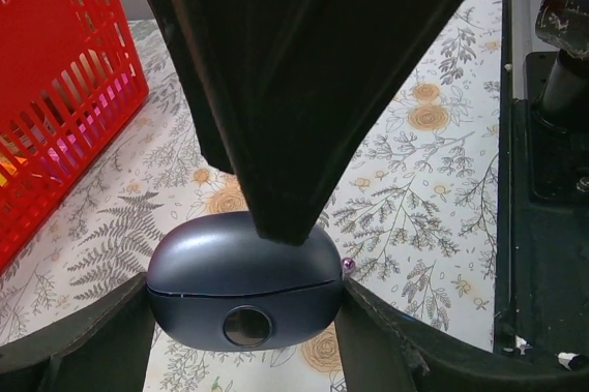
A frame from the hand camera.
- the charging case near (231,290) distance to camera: 12 centimetres
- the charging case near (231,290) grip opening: 4 centimetres
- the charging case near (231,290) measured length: 6 centimetres
